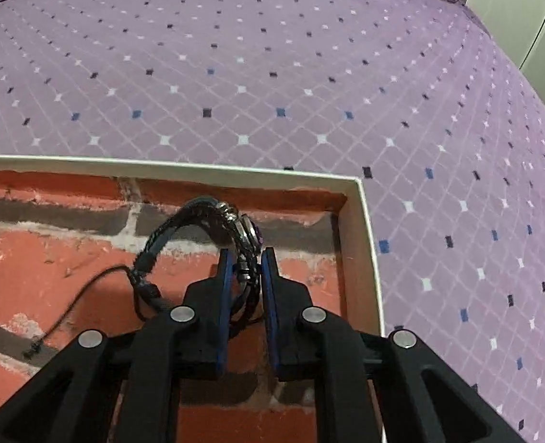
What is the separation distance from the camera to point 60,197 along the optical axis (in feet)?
0.481

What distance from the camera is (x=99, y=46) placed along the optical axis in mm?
228

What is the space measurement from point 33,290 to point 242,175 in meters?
0.133

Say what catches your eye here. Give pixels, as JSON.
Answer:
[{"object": "black braided bracelet", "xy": [163, 238]}]

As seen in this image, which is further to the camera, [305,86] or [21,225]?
[305,86]

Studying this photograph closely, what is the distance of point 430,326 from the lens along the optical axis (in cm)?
14.8

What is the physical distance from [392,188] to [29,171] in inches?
9.08

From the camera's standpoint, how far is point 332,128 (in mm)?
204

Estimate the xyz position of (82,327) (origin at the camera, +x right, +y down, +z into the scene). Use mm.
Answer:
(-93, 57, 120)

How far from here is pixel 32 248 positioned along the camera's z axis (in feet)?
0.428

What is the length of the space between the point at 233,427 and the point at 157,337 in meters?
0.084

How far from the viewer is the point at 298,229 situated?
16.3 centimetres

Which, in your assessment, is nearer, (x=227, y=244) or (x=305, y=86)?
(x=227, y=244)

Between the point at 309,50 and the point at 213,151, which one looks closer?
the point at 213,151

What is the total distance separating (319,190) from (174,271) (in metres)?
0.084

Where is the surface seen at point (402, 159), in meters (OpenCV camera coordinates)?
(0.097, -0.043, 0.201)

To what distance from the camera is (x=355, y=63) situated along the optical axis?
0.262 m

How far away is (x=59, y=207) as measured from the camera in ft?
0.474
